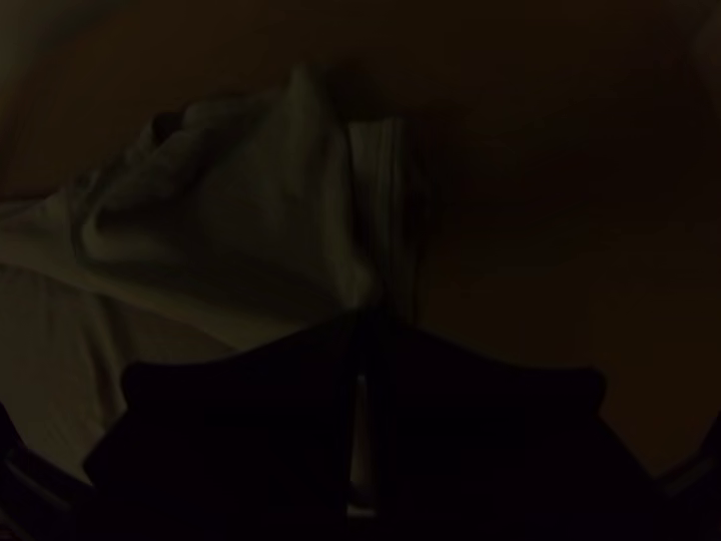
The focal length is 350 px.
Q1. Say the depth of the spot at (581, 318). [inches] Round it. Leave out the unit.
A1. 6

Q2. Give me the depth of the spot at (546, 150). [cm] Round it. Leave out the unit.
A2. 17

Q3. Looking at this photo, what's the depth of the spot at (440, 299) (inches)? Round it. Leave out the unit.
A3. 7

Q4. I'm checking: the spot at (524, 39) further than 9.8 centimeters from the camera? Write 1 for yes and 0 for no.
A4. 1

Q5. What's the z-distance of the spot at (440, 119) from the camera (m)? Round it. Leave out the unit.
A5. 0.17

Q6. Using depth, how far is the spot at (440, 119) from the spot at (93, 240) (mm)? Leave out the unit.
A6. 215

